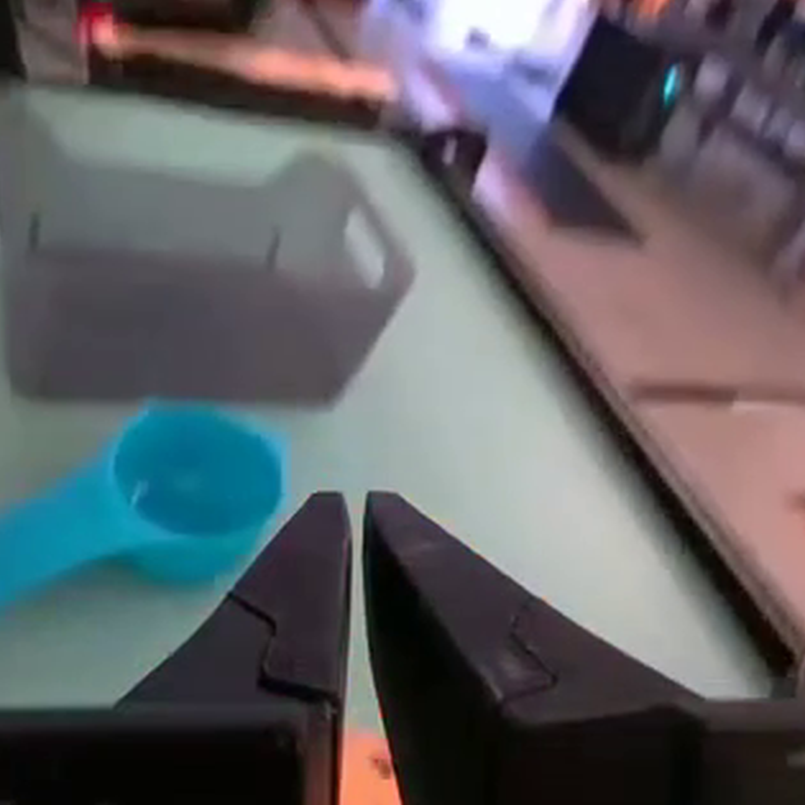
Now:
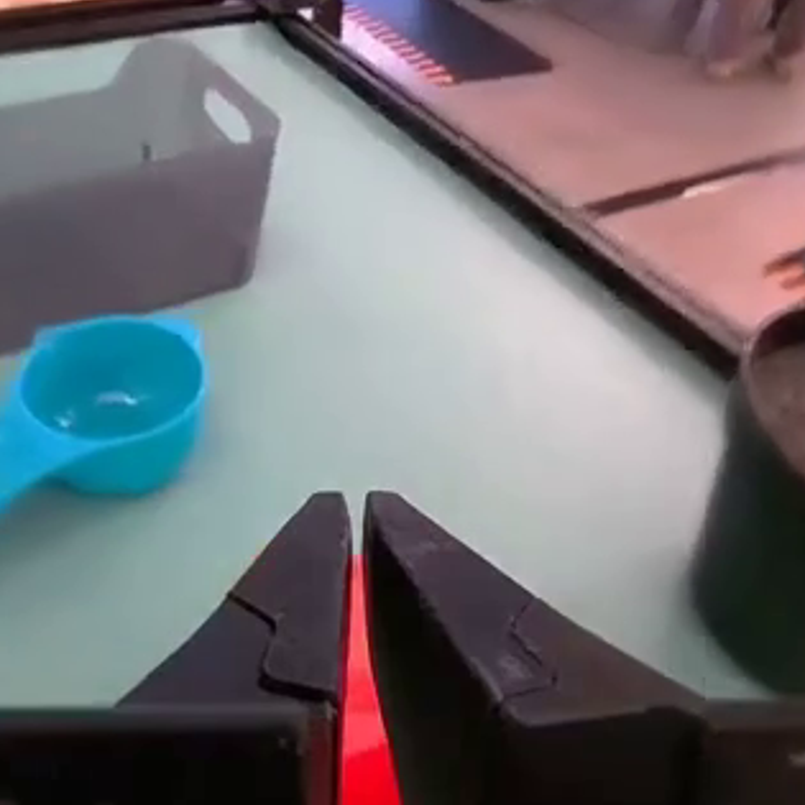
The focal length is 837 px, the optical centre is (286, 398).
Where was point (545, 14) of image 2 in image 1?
[651, 189]
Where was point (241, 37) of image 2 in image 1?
[387, 159]
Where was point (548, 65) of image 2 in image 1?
[639, 238]
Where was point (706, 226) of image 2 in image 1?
[742, 441]
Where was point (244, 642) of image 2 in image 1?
on the gripper
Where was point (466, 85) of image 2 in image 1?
[559, 232]
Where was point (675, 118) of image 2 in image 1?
[745, 329]
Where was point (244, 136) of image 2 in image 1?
[376, 272]
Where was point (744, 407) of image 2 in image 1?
hidden
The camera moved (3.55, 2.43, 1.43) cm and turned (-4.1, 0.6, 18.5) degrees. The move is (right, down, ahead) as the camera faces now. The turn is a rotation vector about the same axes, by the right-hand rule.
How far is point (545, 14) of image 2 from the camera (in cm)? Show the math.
Match in image 1: (651, 189)
Lens distortion: small
Without the rotation = (651, 189) rotated by (4.1, -0.6, -18.5) degrees = (553, 19)
Shift in x = 553 − 545 = 8 px, too small to triangulate
Depth by eye ≈ 305.0 cm
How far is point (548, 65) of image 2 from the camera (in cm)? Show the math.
Match in image 1: (639, 238)
Lens distortion: small
Without the rotation = (639, 238) rotated by (4.1, -0.6, -18.5) degrees = (556, 72)
Shift in x = 556 − 548 = 8 px, too small to triangulate
Depth by eye ≈ 269.8 cm
